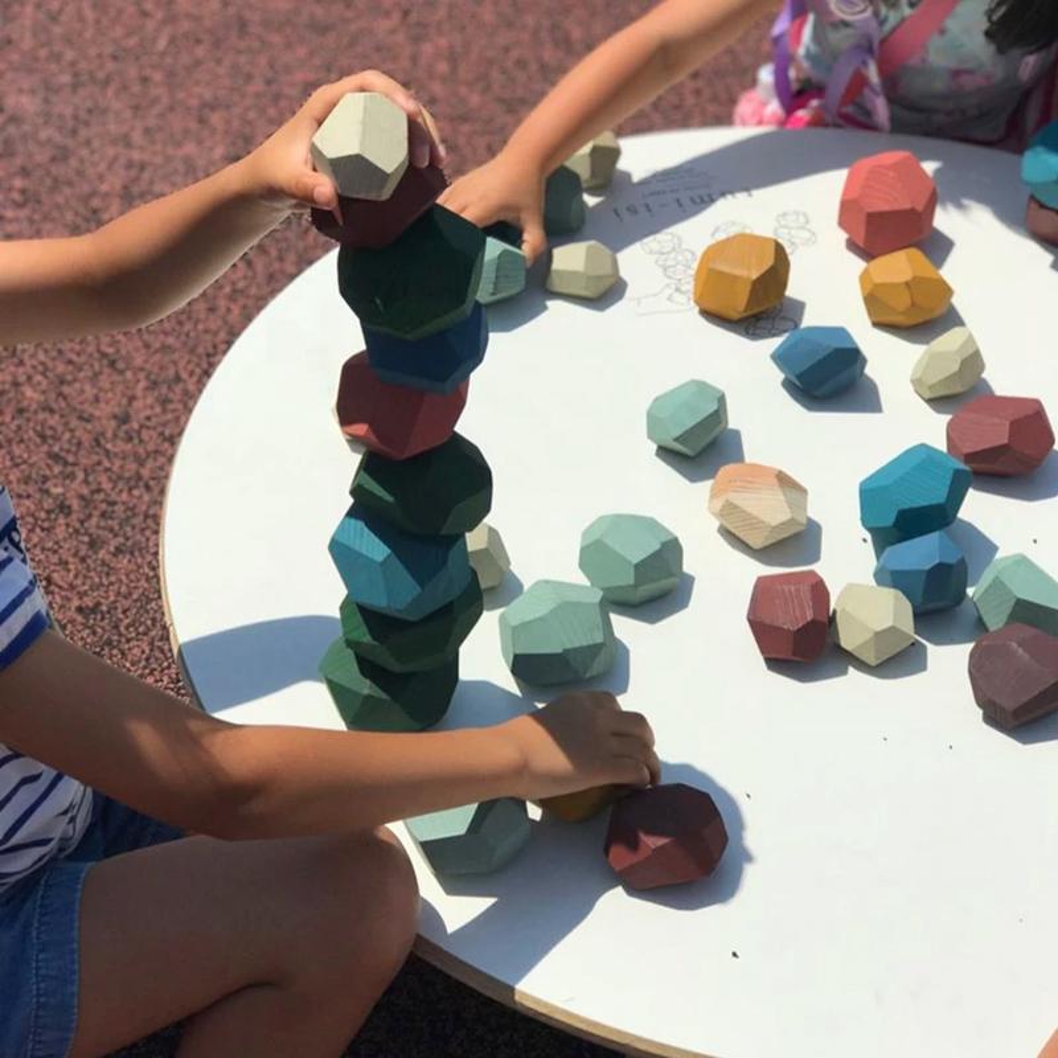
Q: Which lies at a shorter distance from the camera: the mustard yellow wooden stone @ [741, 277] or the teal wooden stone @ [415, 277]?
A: teal wooden stone
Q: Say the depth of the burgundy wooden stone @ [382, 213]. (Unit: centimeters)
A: 106.3
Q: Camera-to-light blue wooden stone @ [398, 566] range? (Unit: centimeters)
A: 118.9
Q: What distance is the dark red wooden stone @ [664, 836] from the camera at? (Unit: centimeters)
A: 117.6
